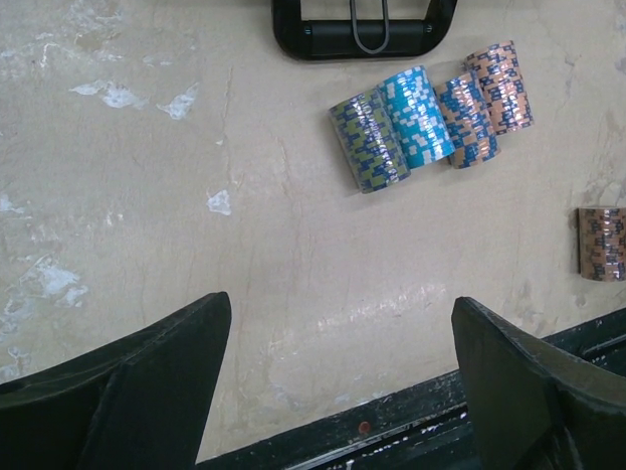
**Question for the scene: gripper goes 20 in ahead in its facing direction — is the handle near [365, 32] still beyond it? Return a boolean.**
False

